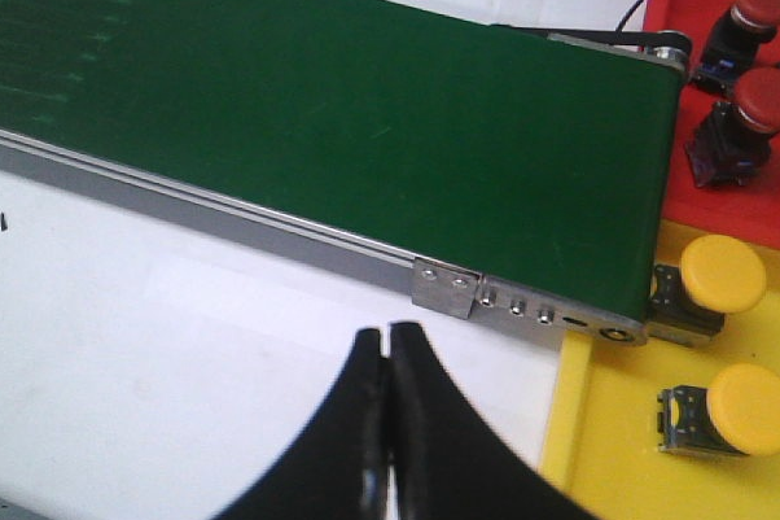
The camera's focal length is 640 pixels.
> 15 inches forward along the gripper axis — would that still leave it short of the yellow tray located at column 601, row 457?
no
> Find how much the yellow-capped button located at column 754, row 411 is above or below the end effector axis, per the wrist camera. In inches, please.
down 4.2
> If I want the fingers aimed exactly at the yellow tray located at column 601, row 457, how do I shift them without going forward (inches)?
right 4.3, down 6.7
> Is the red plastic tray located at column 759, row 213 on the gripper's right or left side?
right
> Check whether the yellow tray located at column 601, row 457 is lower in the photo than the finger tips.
yes
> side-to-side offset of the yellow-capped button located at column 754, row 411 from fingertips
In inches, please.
right 6.0
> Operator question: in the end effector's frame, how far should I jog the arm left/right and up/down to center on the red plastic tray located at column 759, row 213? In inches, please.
right 8.8, down 2.9
